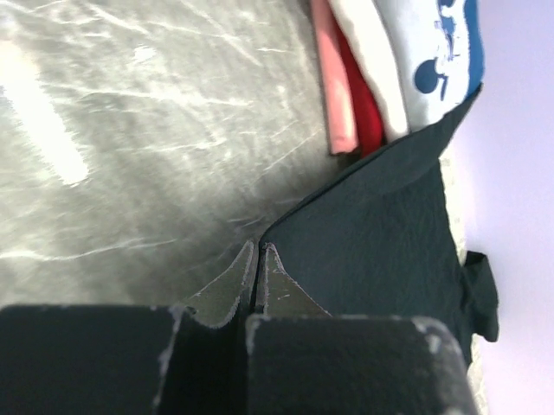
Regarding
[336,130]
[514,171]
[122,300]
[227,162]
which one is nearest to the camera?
[122,300]

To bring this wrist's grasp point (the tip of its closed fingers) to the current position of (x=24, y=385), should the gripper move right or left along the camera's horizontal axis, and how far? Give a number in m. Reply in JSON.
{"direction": "left", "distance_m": 0.016}

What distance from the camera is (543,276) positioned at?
0.598 metres

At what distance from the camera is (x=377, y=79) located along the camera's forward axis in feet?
1.040

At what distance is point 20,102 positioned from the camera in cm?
19.0

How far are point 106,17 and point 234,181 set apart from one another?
0.475 feet

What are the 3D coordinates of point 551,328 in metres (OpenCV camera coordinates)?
(0.524, 0.225, 0.637)

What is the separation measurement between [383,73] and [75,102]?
255 mm

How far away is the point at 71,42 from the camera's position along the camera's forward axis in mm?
205

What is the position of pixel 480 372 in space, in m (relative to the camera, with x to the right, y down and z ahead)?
(0.483, 0.383, 0.788)

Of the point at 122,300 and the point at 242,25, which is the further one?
the point at 242,25

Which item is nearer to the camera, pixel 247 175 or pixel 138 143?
pixel 138 143

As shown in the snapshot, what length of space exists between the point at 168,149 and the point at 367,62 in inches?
7.79

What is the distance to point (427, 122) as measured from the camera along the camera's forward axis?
334 mm

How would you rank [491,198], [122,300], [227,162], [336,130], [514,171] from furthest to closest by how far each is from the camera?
[491,198] → [514,171] → [336,130] → [227,162] → [122,300]

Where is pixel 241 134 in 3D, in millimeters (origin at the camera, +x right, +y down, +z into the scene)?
(-30, -65, 292)

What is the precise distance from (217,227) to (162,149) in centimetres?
7.8

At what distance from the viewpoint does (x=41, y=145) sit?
0.650 feet

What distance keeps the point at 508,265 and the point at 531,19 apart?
0.415 meters

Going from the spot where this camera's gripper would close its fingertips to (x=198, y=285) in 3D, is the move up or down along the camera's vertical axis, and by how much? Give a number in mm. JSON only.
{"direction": "down", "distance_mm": 44}

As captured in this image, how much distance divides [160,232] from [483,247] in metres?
0.629

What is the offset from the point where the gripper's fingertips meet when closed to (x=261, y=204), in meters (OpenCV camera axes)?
(-0.007, -0.023, 0.164)

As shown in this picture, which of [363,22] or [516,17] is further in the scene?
[516,17]

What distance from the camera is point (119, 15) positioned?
22.2 centimetres

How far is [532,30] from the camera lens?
0.447m

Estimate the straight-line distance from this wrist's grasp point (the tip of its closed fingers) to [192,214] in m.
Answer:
0.133

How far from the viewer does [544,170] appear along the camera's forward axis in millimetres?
517
